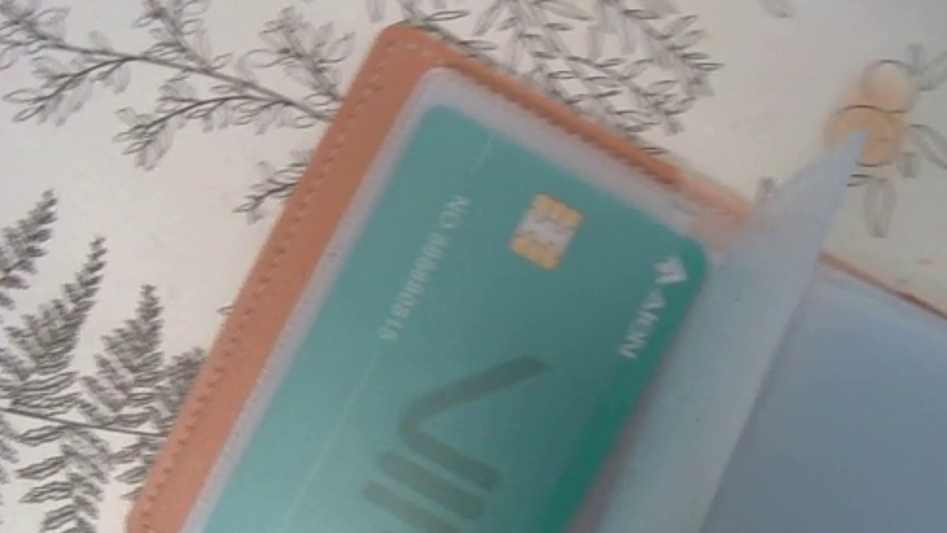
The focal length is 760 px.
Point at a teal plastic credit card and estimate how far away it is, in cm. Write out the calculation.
Location: (451, 390)
Opposite edges: (296, 312), (599, 475)
Apparent size = √((599 − 296)² + (475 − 312)²) = 344 px
True size ≈ 6.2 cm
Depth = focal length × true size ÷ apparent size = 760 × 6.2 ÷ 344 = 13.7 cm
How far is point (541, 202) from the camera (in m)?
0.133
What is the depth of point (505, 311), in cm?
13.4
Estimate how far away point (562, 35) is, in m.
0.137
